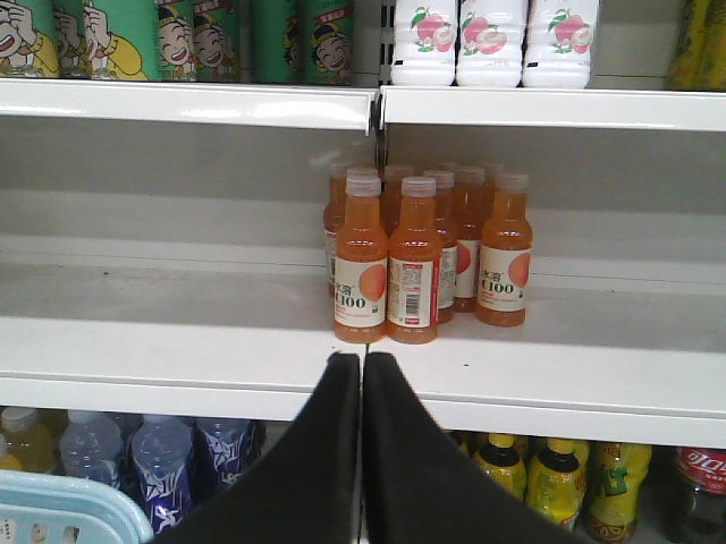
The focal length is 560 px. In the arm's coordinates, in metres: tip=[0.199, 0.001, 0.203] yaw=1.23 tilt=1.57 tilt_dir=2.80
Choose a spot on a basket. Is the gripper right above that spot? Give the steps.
Basket: pixel (57, 509)
Spot straight below the gripper: below the picture
Offset right in the picture: about -0.158 m
Offset up in the picture: about 0.140 m
Picture right, in the arm's axes = (cos(yaw), sin(yaw)) = (cos(1.23), sin(1.23)) = (0.334, 0.942)
Picture up, in the arm's axes = (-sin(yaw), cos(yaw)) = (-0.942, 0.334)
Move = offset right * picture right + offset up * picture up = -0.158 * (0.334, 0.942) + 0.140 * (-0.942, 0.334) = (-0.185, -0.102) m
Target = tip + move = (0.199, 0.001) + (-0.185, -0.102) = (0.014, -0.101) m
Distance to move = sqrt((-0.185)^2 + (-0.102)^2) = 0.211 m
Lined up (within 0.02 m)? 0.211 >= 0.02, so no
